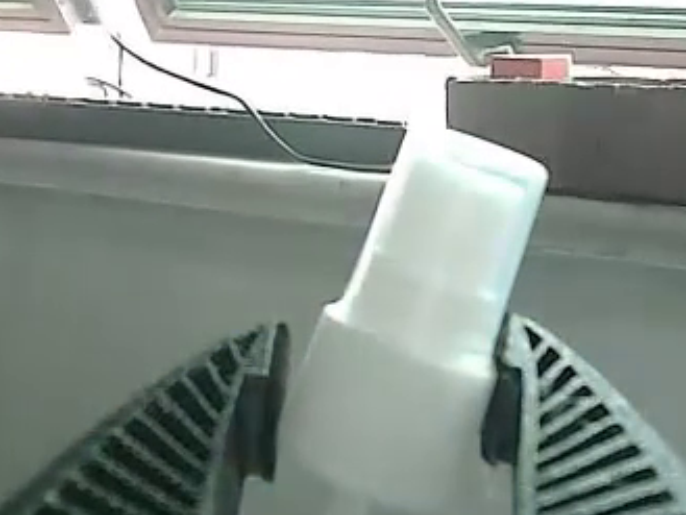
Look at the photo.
direct distance point (284, 178)–the collar located at (390, 382) ... 37.9 cm
the collar located at (390, 382) depth (from camera) ... 12.1 cm
point (536, 315) depth estimate ... 48.8 cm
greater camera distance (point (545, 415), point (284, 178)) ... point (284, 178)
closer to camera (point (53, 26) vs point (474, 270)) ... point (474, 270)
range to point (128, 28) ... 111.7 cm
